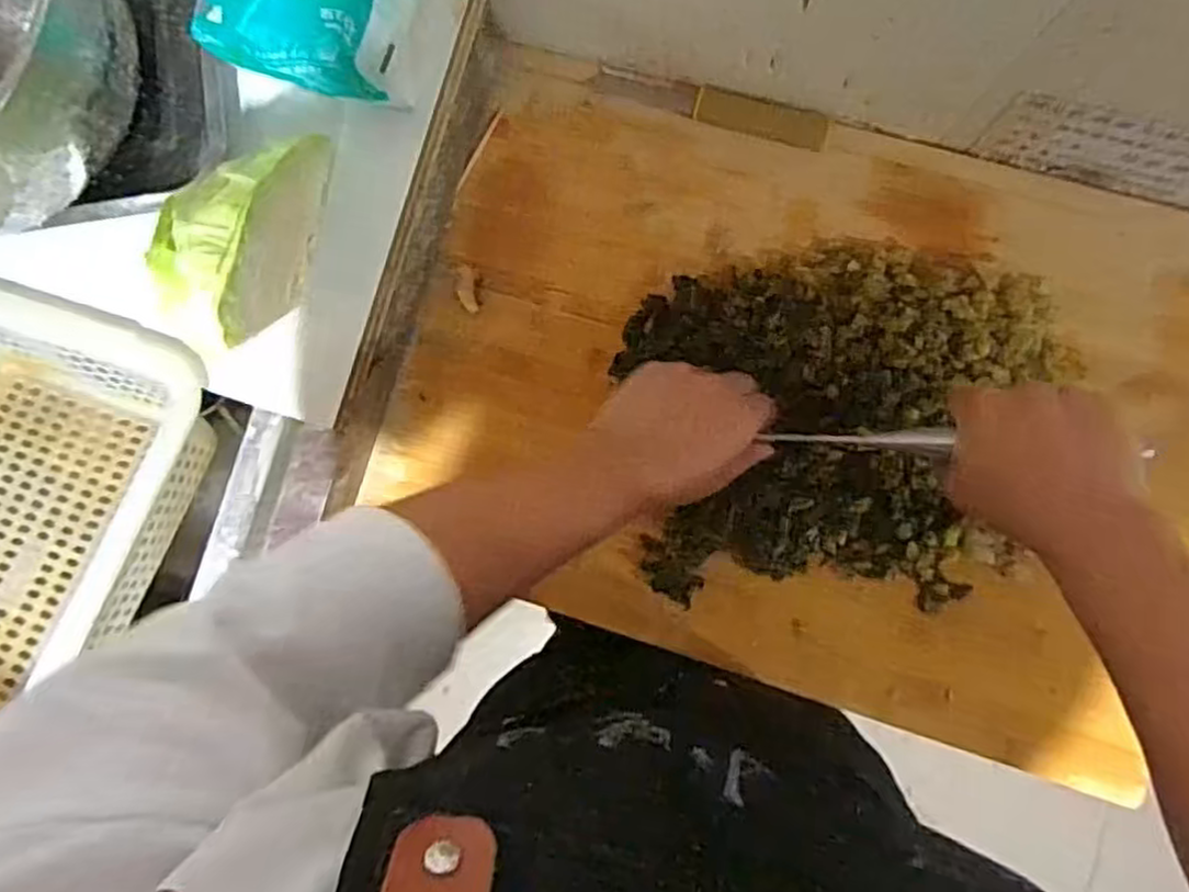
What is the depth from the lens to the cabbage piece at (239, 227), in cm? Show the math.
Edge pixels: (239, 157), (237, 347)
Physical size parallel to the image plane ~ 11.0 cm
Size in pixels = sqrt((239 - 237)**2 + (347 - 157)**2) = 190 px
Focal length ~ 760 px
Depth = focal length * physical size / size in pixels = 760 * 11.0 / 190 = 44.0 cm
